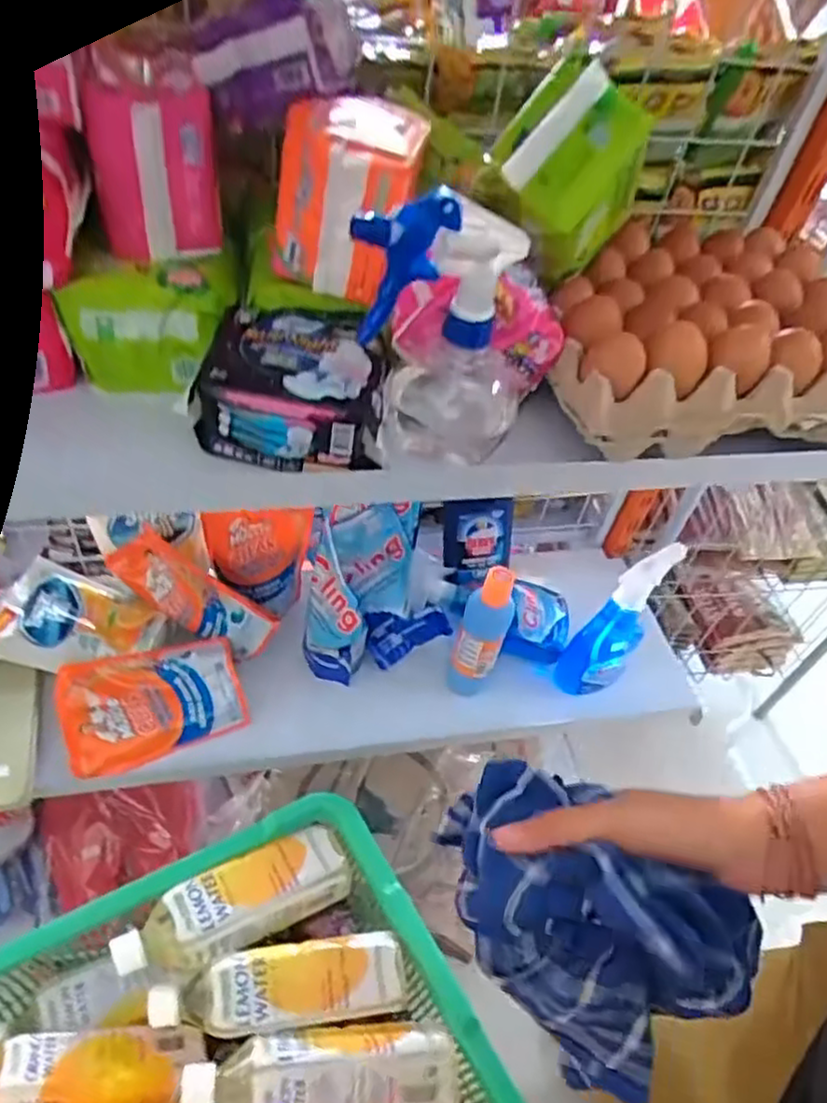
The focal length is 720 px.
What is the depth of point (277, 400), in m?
0.462
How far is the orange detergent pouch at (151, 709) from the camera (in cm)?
78.1
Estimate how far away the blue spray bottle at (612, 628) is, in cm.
81.4
